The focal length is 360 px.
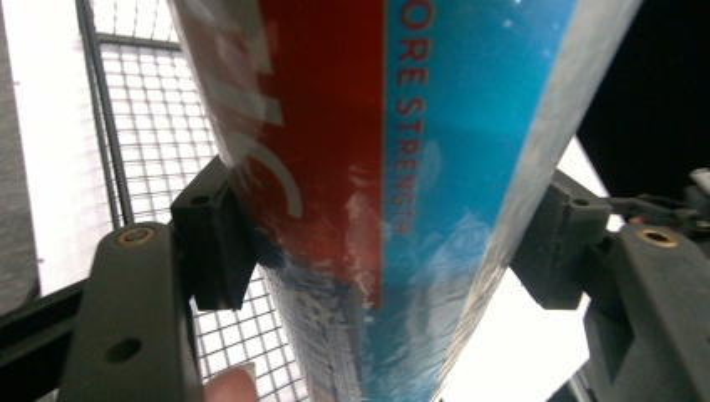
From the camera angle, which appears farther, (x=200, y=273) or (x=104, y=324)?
(x=200, y=273)

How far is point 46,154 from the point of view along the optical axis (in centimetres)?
28.7

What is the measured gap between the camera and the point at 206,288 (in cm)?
8.3

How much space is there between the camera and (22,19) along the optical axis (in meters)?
0.32

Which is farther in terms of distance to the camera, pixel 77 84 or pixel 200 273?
pixel 77 84

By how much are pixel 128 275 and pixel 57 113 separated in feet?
1.08

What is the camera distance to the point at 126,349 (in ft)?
0.17

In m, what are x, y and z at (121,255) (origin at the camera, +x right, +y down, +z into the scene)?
(-0.044, 0.010, 0.068)

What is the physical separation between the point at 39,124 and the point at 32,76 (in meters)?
0.05

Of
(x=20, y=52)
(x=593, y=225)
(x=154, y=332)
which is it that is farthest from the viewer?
(x=20, y=52)

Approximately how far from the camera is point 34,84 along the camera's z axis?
302 mm

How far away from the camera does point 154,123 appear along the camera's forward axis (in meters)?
0.35

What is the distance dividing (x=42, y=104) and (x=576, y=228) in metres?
0.39

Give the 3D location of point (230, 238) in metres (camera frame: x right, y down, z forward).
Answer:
(-0.028, 0.009, 0.081)

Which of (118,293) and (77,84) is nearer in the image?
(118,293)

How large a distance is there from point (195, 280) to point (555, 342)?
470 millimetres

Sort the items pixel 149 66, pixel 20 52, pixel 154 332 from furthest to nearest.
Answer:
pixel 149 66 → pixel 20 52 → pixel 154 332

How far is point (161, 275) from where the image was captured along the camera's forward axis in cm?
6.3

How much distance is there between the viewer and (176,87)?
0.38m

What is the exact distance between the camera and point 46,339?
6.1 cm

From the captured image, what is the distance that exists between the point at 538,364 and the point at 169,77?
507 mm

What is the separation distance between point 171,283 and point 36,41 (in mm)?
388

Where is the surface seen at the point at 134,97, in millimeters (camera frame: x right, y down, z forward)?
(-214, -100, 353)
